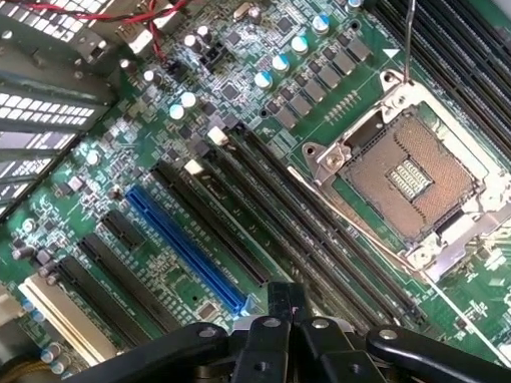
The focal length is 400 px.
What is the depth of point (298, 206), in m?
0.217
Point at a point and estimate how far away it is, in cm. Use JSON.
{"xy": [283, 305], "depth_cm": 13.1}
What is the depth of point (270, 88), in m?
0.215
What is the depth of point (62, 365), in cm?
23.3
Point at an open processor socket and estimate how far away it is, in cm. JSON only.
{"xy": [417, 174], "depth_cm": 21.0}
